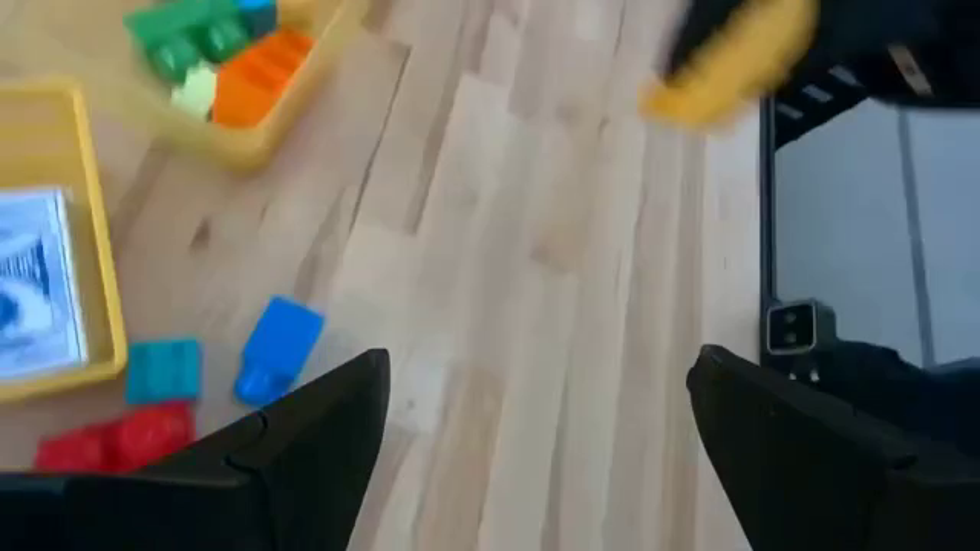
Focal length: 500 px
Q1. Which is closer to the gripper's fingertips, the teal brick near (x=163, y=369) or the blue brick near (x=282, y=343)?
A1. the blue brick

Q2. Compared to the red brick near (x=117, y=438), is the blue brick near (x=282, y=343) more to the left or to the right in this photo?
A2. right

Q3. Moving 5.5 cm along the pointing direction, do the gripper's fingertips overshoot the red brick near (x=117, y=438)?
A3. no

